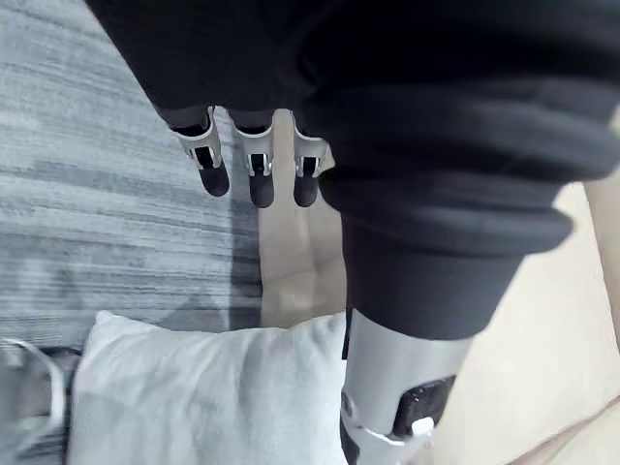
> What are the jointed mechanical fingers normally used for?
They are normally used for grasping and handling objects.
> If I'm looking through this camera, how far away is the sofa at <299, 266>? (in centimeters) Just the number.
42.5
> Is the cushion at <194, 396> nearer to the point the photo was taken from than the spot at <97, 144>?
Yes
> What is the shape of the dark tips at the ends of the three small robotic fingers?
The dark tips are elongated with rounded ends.
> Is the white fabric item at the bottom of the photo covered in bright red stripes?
No, the white fabric item is plain and has no red stripes.
